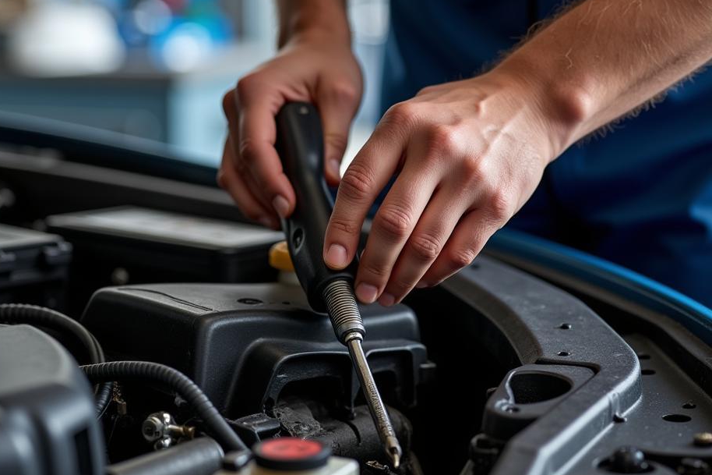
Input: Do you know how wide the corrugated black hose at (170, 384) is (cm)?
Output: 1.2 cm
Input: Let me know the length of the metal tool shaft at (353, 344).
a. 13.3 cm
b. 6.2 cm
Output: a
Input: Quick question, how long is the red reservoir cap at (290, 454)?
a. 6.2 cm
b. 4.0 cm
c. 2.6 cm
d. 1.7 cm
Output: b
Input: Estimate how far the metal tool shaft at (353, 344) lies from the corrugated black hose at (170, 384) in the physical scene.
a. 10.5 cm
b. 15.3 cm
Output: b
